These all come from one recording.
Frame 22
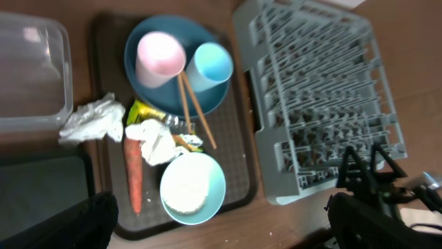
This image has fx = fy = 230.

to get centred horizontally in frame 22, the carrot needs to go right.
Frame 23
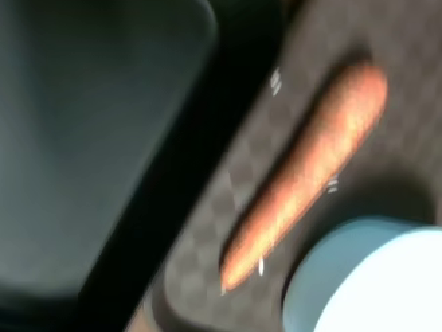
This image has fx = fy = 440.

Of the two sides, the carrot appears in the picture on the right.
